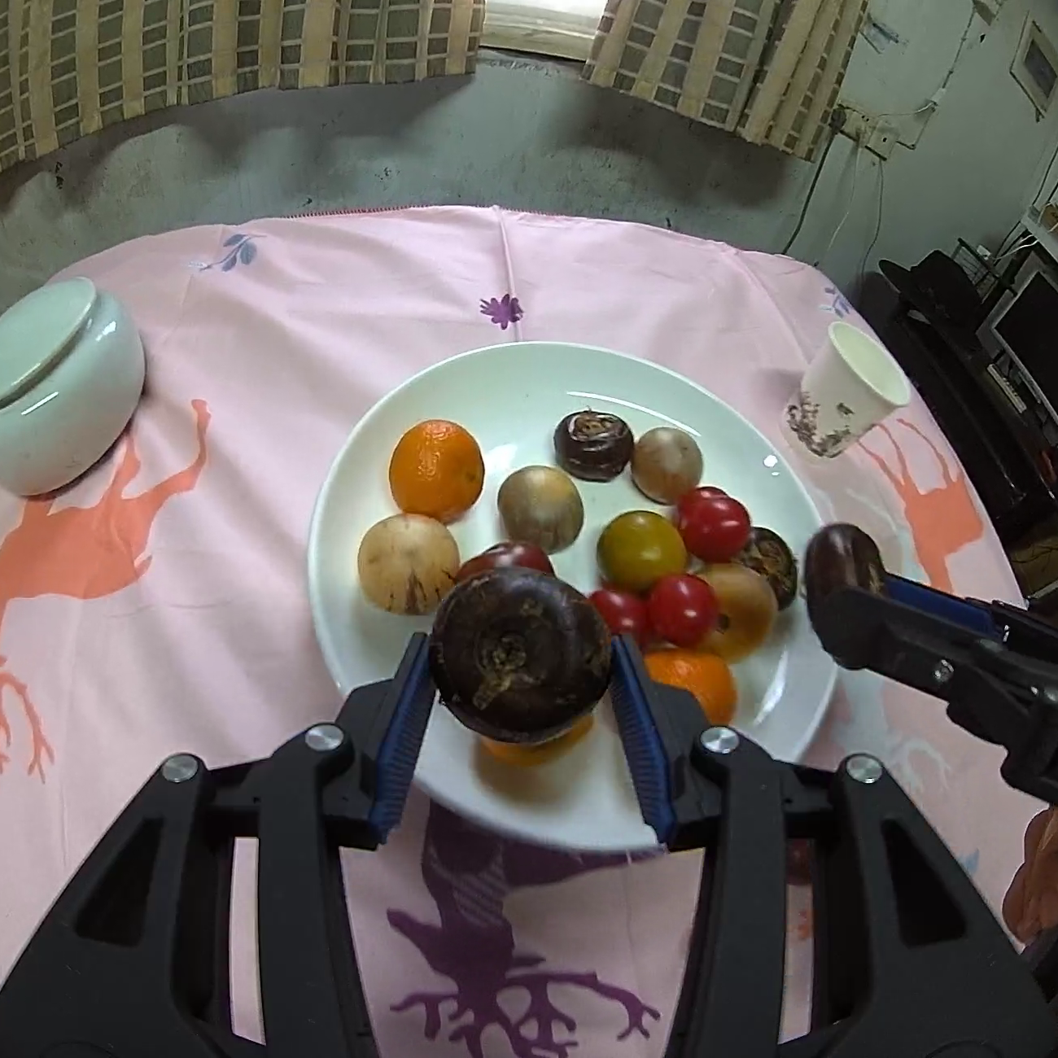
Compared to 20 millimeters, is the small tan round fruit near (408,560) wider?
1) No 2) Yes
2

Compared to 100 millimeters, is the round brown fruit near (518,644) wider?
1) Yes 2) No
2

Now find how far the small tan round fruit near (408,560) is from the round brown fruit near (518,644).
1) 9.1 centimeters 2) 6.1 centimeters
1

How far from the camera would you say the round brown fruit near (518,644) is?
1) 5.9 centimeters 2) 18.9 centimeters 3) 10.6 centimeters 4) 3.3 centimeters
3

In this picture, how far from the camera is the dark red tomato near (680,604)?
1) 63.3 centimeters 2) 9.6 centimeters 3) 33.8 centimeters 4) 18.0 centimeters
4

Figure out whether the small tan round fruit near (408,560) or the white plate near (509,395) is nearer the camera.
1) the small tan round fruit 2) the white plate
1

